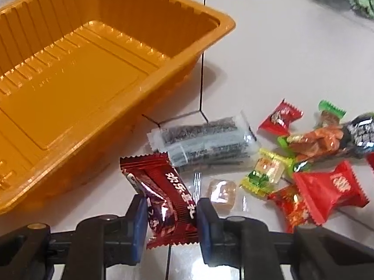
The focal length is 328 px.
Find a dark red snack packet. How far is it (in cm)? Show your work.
Pixel: (165, 192)
Edges: (147, 154), (178, 245)
Size in pixels = sqrt((178 - 147)**2 + (245 - 154)**2) = 96 px
Actual size ~ 4.8 cm
Distance from the camera = focal length * actual size / size in pixels = 328 * 4.8 / 96 = 16.4 cm
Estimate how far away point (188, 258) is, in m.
0.224
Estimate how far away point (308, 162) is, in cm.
26.8
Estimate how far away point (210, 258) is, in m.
0.098
